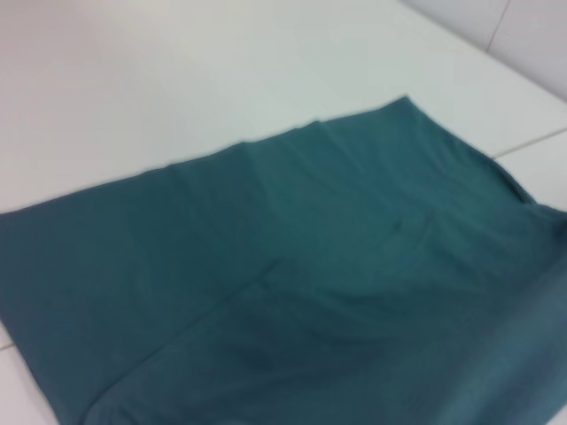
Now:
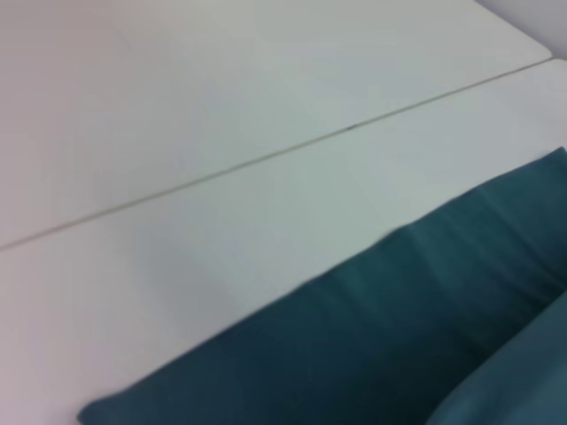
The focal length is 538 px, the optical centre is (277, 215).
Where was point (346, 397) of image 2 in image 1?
out of view
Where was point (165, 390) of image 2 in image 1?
out of view
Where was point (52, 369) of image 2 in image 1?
out of view
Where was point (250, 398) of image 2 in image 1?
out of view
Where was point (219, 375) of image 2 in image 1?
out of view
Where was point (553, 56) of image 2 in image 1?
out of view
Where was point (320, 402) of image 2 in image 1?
out of view
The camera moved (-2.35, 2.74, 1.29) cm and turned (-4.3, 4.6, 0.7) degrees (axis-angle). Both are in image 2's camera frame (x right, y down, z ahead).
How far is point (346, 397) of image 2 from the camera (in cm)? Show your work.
Same point in image 1: out of view, so can't triangulate
Estimated depth ≈ 30.9 cm
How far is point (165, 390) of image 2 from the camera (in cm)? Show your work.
Same point in image 1: out of view, so can't triangulate
Estimated depth ≈ 28.5 cm
